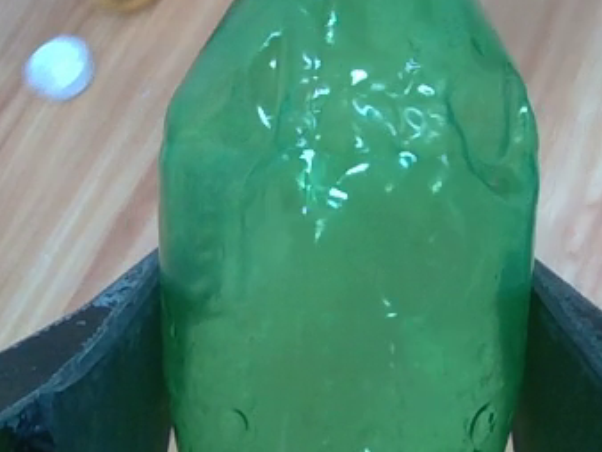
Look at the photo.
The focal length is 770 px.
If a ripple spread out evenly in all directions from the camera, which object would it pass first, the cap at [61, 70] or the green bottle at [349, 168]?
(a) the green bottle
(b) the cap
a
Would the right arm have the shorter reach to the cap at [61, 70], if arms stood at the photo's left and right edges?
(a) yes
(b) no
b
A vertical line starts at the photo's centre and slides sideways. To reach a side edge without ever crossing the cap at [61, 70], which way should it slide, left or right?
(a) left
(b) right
b
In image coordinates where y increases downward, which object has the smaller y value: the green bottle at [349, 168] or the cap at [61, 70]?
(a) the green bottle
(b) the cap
b
